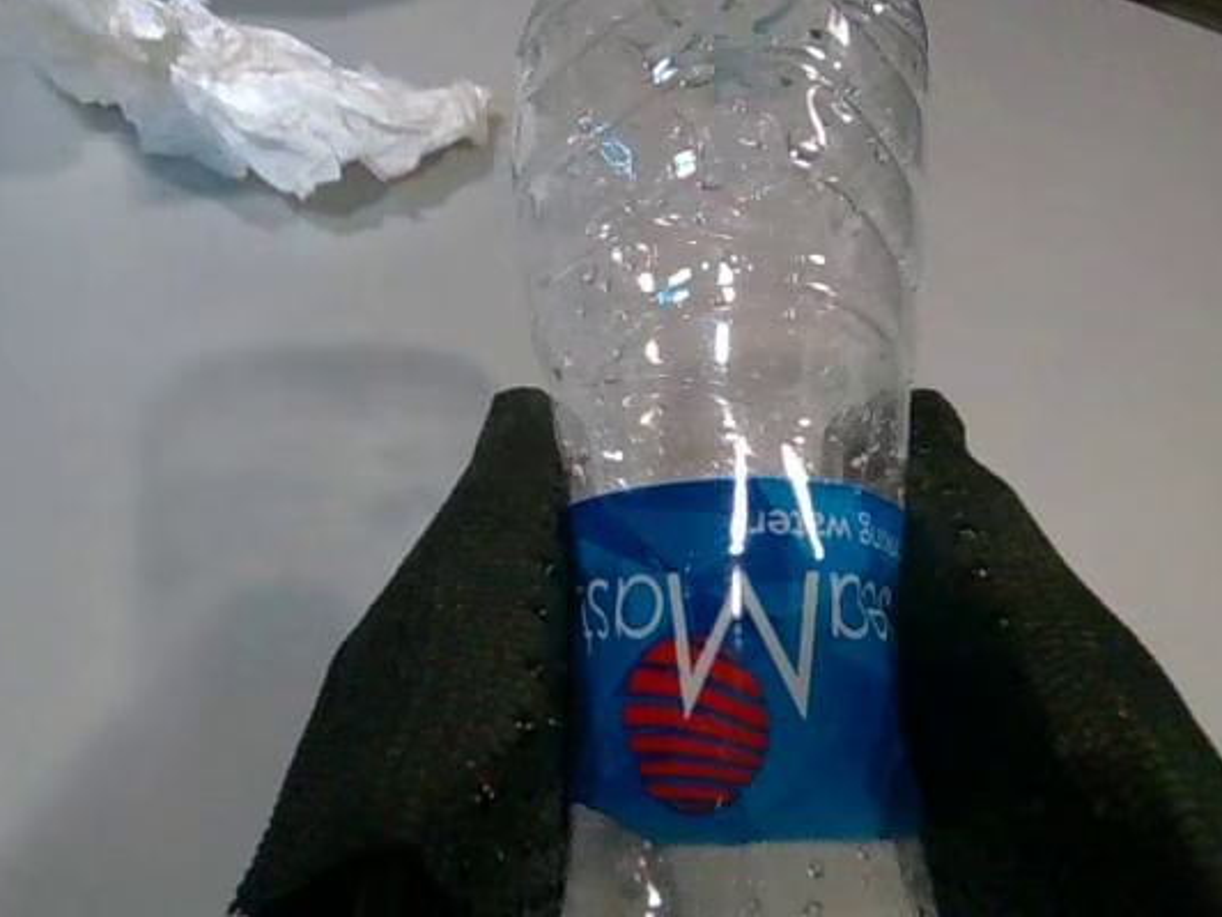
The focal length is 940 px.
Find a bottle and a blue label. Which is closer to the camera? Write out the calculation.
Bottle: at (724, 56), depth ≈ 9.3 cm
Blue label: at (736, 617), depth ≈ 6.6 cm
Depths: 6.6 < 9.3
Answer: blue label
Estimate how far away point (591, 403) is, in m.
0.079
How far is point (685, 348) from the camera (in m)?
0.077
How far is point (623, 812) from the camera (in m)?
0.067
